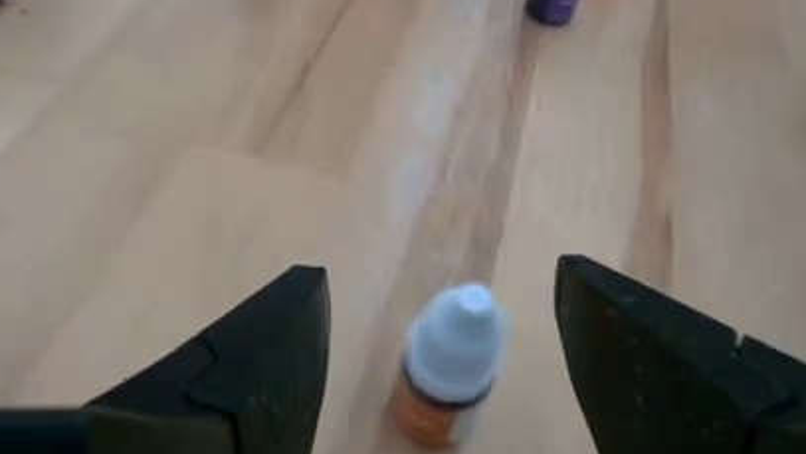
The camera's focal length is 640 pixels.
<question>For a two-finger grasp, how wide is the white cap seen at (456, 334) (metres)? Tell me briefly.</question>
<answer>Close to 0.019 metres.</answer>
<question>Find the depth of the white cap seen at (456, 334). Answer in metres. Answer in a sentence.</question>
<answer>It's 0.113 metres away.</answer>
